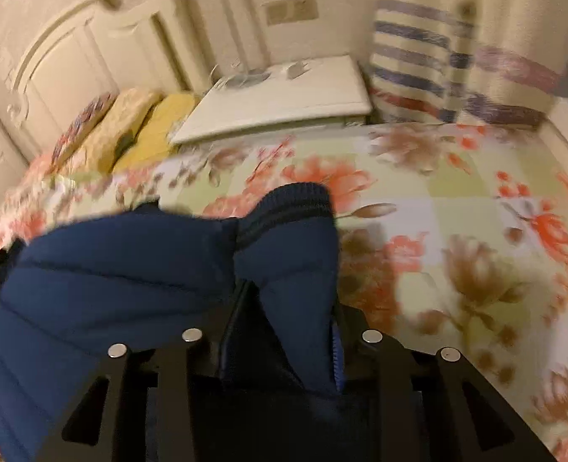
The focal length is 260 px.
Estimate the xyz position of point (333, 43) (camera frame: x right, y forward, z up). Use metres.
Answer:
(0.164, 0.718, 0.651)

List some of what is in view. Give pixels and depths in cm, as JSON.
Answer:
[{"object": "floral bed cover", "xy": [463, 240], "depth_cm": 15.3}, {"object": "jacket", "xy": [292, 248], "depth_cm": 12.4}, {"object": "white bedside table", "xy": [287, 102], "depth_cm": 61.0}, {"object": "striped curtain", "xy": [417, 56], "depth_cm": 43.4}]

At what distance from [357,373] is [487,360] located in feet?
0.370

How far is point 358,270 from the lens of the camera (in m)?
0.164

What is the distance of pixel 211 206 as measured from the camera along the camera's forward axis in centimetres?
22.9

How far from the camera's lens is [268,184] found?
0.227 metres

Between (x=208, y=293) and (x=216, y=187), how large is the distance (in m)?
0.127

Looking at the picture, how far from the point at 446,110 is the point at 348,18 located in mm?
548

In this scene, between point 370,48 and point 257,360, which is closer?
point 257,360

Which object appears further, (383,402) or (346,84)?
(346,84)

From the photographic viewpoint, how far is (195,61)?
769 mm

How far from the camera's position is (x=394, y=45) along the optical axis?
1.475ft

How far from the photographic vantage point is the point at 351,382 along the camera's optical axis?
0.064 meters

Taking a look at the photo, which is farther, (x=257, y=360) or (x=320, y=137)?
(x=320, y=137)

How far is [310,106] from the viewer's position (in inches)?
22.59

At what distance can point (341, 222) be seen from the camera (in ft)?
0.616

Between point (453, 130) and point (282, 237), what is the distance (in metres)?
0.224

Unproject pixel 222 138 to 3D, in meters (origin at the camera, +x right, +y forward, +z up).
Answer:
(-0.162, 0.633, 0.238)
